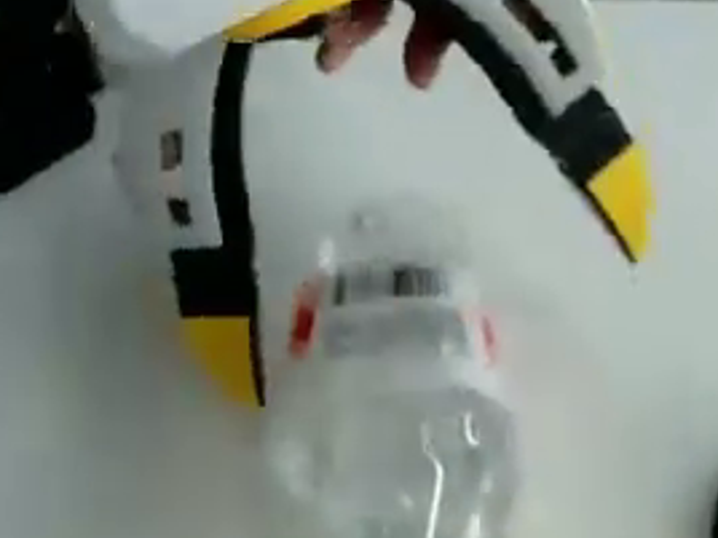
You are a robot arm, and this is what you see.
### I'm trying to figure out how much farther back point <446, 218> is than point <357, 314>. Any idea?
Approximately 13.6 centimetres.

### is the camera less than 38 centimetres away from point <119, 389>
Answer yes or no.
Yes.

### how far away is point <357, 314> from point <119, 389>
Approximately 12.8 centimetres.

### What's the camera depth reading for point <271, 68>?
Approximately 39.2 centimetres.

